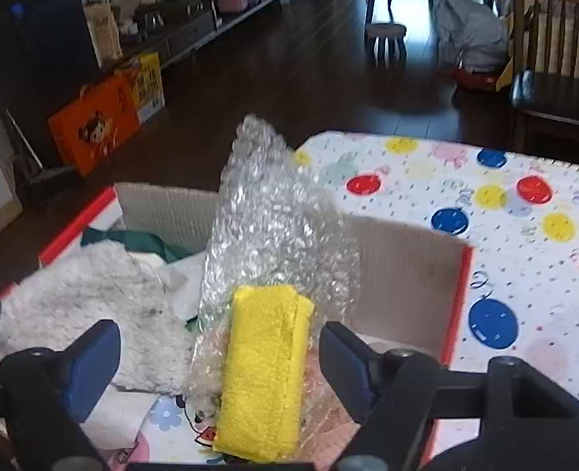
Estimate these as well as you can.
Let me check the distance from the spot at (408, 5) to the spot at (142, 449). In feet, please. approximately 13.4 ft
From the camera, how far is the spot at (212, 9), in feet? approximately 10.2 ft
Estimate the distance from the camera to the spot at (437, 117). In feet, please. approximately 7.1 ft
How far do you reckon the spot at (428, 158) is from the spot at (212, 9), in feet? approximately 9.9 ft
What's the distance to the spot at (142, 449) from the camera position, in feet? approximately 0.7 ft
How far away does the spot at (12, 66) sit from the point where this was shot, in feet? approximately 5.8 ft
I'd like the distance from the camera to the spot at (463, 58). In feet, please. approximately 7.4 ft
